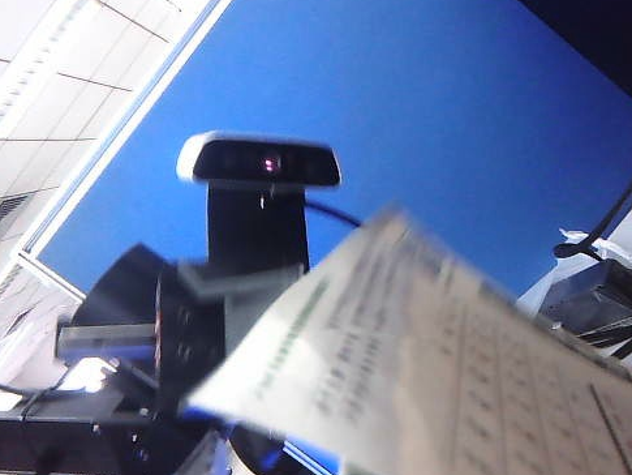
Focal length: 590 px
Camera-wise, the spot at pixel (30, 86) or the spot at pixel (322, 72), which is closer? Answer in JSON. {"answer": "spot at pixel (322, 72)"}
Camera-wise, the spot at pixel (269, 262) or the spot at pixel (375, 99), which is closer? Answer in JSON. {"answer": "spot at pixel (269, 262)"}
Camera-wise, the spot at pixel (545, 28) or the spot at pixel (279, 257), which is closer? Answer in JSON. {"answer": "spot at pixel (279, 257)"}
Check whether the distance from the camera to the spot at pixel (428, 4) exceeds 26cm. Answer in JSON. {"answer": true}
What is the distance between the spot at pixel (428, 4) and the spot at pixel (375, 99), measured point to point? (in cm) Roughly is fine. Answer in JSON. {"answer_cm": 10}
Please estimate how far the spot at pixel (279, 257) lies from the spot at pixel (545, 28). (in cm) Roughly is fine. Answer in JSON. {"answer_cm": 42}
